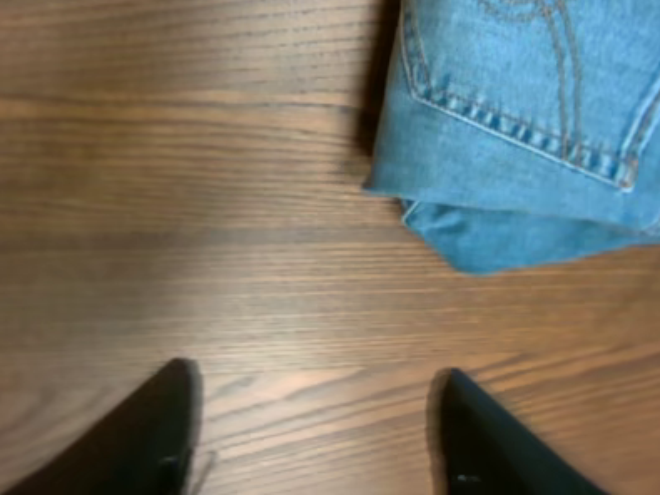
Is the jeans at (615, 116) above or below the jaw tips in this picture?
Above.
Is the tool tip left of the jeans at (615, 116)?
Yes.
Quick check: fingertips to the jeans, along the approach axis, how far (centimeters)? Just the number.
16.6
